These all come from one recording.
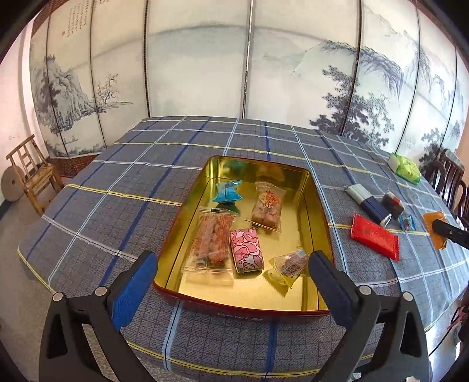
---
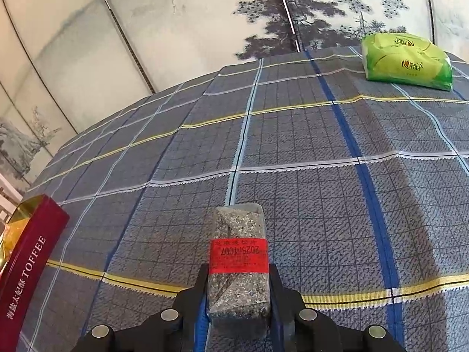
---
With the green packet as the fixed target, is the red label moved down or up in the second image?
up

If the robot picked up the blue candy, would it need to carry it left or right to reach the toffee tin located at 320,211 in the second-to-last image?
right

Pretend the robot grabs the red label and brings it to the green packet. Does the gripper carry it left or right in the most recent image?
right

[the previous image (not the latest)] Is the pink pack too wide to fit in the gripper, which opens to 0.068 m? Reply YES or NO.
NO

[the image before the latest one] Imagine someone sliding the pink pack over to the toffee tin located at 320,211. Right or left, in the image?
right

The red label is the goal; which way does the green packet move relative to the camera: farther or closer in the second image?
closer

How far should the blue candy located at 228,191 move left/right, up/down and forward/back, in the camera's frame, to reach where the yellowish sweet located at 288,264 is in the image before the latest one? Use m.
0.072 m right / 0.088 m down / 0.085 m back

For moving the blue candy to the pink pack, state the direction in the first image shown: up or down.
down

